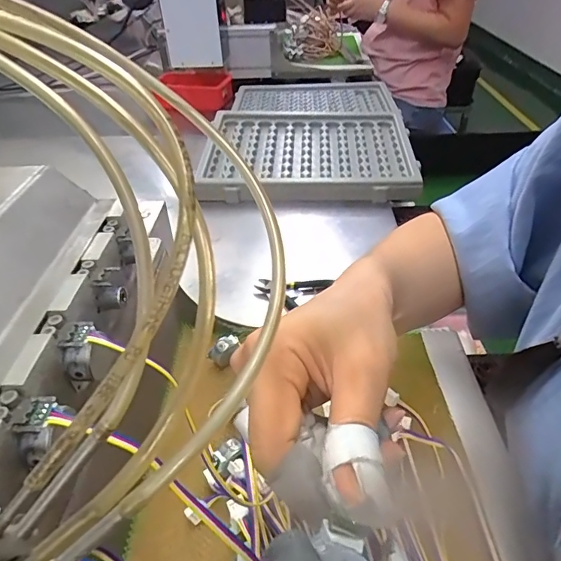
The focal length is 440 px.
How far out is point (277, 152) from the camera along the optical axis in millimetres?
876

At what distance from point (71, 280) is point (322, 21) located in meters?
1.512

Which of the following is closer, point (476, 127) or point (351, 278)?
point (351, 278)

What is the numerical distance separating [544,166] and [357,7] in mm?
1271

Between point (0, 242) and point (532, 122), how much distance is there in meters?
2.373

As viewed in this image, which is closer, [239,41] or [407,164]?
[407,164]

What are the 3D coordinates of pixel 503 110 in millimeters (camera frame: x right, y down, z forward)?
(1024, -779, 2026)

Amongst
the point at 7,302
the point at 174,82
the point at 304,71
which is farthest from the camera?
the point at 304,71

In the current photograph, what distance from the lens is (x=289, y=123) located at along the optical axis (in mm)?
959

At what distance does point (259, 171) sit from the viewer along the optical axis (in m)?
0.826

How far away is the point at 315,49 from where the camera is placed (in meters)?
1.392

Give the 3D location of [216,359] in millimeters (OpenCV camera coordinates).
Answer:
(-59, 73, 404)

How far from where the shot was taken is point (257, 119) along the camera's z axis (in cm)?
96.6

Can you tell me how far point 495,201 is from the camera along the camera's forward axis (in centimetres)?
29.9

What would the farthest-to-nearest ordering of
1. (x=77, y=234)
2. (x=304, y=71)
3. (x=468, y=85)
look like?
1. (x=468, y=85)
2. (x=304, y=71)
3. (x=77, y=234)

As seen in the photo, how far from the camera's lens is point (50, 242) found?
25.7cm

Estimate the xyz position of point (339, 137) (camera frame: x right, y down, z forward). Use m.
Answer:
(0.122, -0.295, 0.913)

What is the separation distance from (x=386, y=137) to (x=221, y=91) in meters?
0.523

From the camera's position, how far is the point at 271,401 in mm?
156

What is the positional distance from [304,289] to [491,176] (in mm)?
297

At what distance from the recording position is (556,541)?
206 mm

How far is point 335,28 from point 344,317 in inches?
60.89

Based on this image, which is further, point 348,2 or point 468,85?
point 468,85
